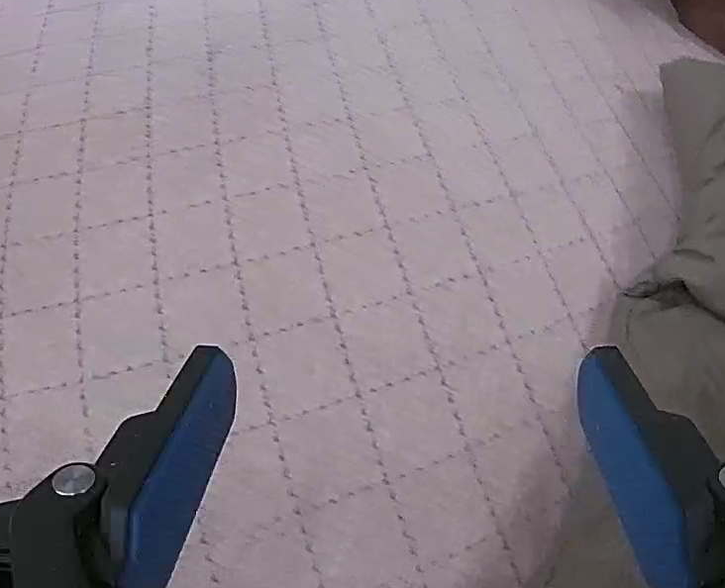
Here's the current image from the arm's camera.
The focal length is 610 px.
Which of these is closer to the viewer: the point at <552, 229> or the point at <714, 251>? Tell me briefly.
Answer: the point at <714, 251>
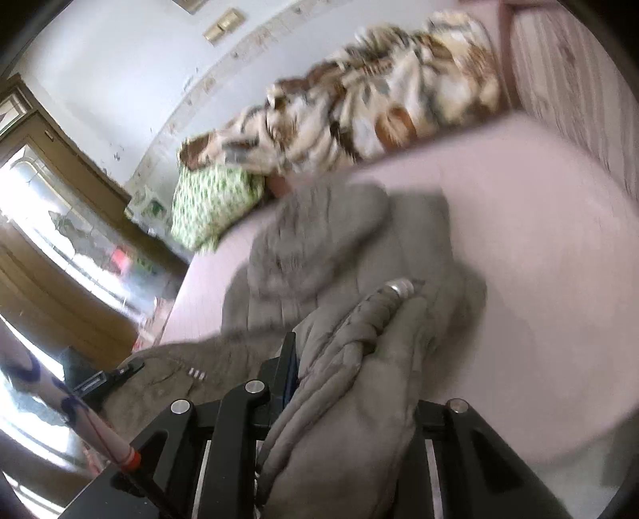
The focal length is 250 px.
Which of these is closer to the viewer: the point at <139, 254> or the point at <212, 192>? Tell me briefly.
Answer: the point at <212, 192>
